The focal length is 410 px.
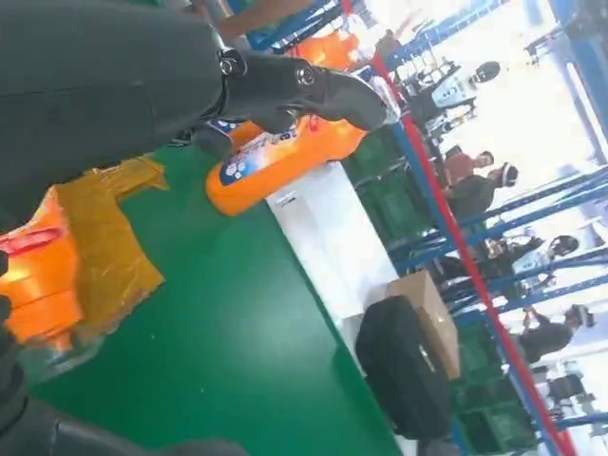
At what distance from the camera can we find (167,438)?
0.38m

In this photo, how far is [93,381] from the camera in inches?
13.45

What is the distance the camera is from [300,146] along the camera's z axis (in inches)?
23.12

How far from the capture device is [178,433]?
0.39 metres
